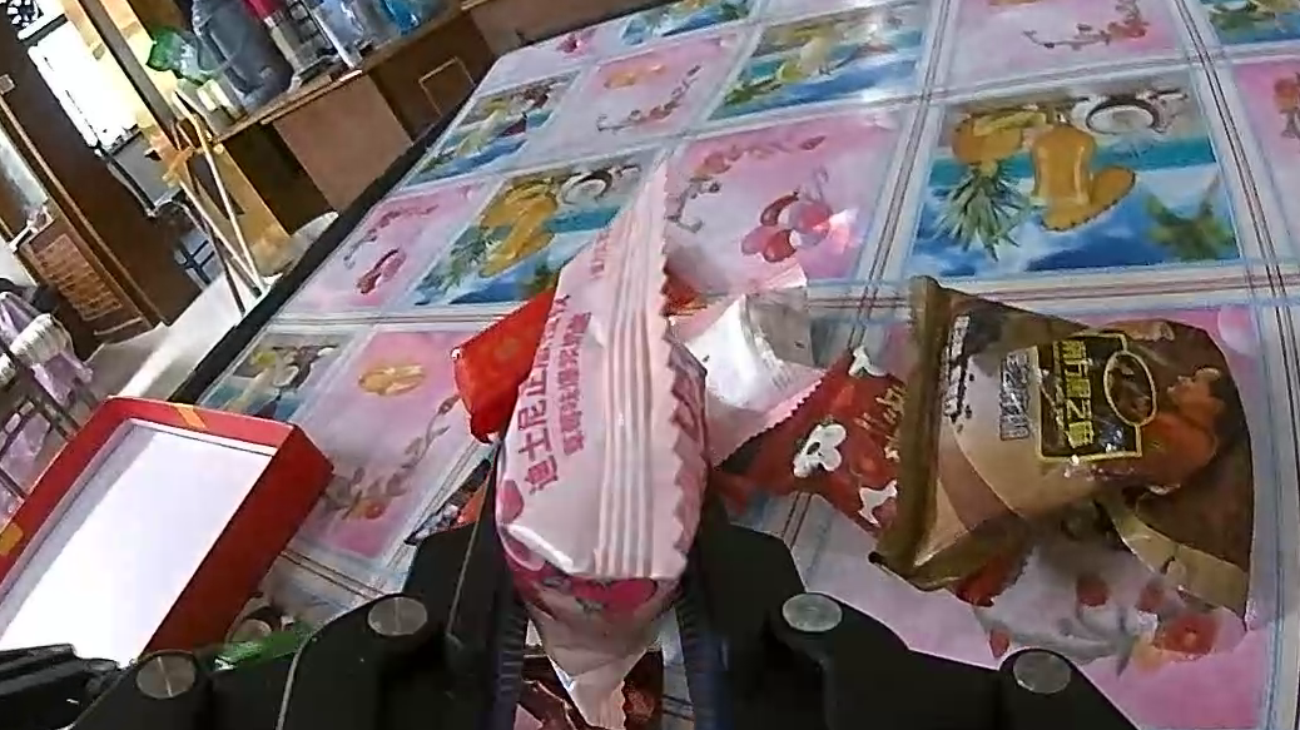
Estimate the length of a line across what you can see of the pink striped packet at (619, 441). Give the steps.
Real span: about 2.5 cm
Edges: (508, 425), (707, 454)
Span in pixels = sqrt((707 - 508)^2 + (454 - 425)^2) = 201 px
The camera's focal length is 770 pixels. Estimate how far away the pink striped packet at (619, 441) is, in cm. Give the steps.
Distance from the camera = focal length * real span / span in pixels = 770 * 2.5 / 201 = 9.6 cm
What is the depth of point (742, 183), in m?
0.364
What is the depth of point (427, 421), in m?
0.332
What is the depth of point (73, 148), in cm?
316.4
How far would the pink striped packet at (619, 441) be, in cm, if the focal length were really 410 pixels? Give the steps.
Distance from the camera = focal length * real span / span in pixels = 410 * 2.5 / 201 = 5.1 cm
